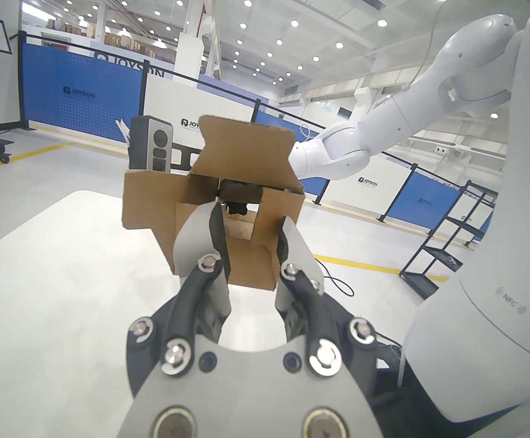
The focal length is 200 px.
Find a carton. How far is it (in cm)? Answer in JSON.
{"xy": [249, 154], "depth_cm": 9.2}
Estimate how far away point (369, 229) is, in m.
3.112
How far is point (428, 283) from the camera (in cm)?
198.0
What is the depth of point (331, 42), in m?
4.561
